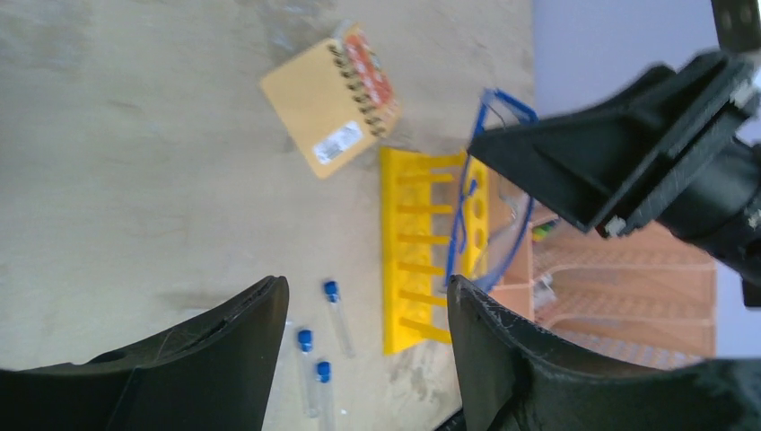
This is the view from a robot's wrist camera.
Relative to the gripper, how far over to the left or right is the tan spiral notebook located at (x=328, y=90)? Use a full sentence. The left/right displacement of the tan spiral notebook located at (x=328, y=90) relative to the tool tip is 4.4 cm to the left.
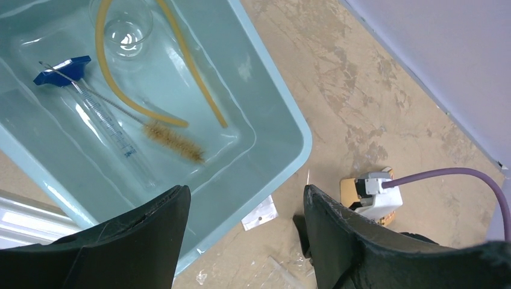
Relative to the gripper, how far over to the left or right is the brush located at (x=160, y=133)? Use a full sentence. The left/right displacement of the brush located at (x=160, y=133) relative to the tool tip is 12.1 cm to the left.
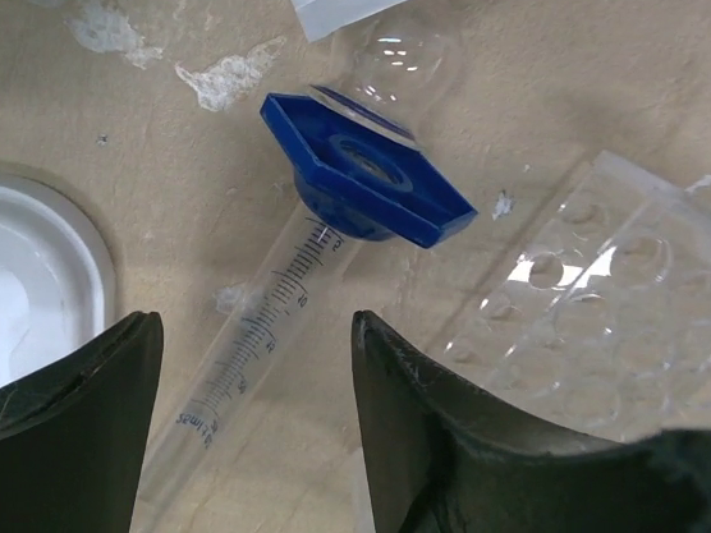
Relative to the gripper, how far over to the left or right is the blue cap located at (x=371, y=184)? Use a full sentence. The left/right displacement of the blue cap located at (x=371, y=184) relative to the tool tip is 2.7 cm to the right.
